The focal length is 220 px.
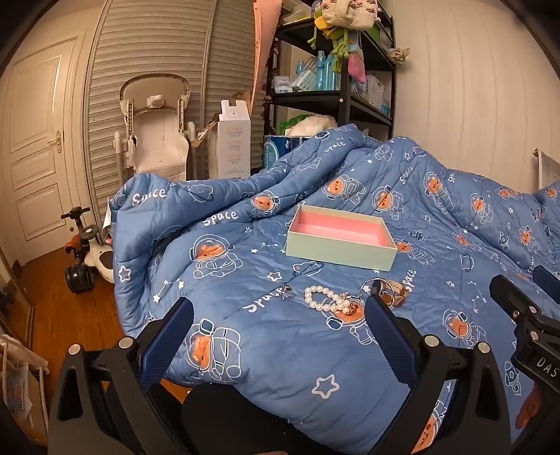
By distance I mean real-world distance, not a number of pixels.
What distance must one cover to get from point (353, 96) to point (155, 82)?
1.165 meters

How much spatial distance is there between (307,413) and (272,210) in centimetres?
42.8

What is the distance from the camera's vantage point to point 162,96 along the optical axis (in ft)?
3.082

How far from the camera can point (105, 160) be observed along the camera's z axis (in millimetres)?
956

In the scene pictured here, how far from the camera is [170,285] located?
0.974ft

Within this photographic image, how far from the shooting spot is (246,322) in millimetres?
235

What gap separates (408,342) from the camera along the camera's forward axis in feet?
0.210

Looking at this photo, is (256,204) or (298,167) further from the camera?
(298,167)

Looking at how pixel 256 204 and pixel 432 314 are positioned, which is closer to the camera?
pixel 432 314

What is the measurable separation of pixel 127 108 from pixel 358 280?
4.618ft

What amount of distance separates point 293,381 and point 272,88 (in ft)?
3.954

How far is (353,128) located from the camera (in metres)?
0.706

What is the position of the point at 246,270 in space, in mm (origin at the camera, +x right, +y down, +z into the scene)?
(-52, 54, 327)

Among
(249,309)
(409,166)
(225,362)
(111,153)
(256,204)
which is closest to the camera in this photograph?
(225,362)

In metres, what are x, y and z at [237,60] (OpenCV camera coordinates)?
(-0.354, -1.461, 1.320)

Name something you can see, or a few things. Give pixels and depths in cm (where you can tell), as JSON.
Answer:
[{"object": "pearl bracelet", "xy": [324, 298]}, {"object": "open box", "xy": [341, 254], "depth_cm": 36.0}, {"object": "small silver ring", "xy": [286, 291]}, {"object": "blue quilt", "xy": [280, 368], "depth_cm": 18.7}, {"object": "white high chair", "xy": [156, 140], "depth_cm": 113.2}, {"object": "black shelf", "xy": [345, 98], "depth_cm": 73.1}]

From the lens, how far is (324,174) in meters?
0.568

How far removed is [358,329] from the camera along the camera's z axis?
238 millimetres
